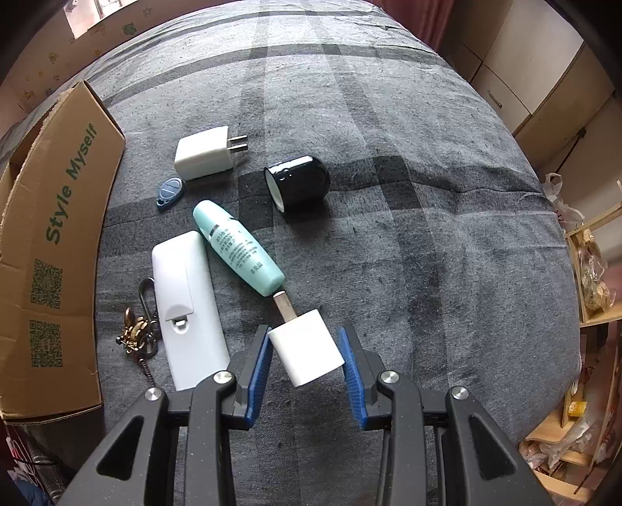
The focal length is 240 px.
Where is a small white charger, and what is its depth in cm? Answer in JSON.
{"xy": [307, 352], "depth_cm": 10.1}
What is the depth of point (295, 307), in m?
0.16
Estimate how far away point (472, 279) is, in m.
0.16
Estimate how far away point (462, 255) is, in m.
0.16
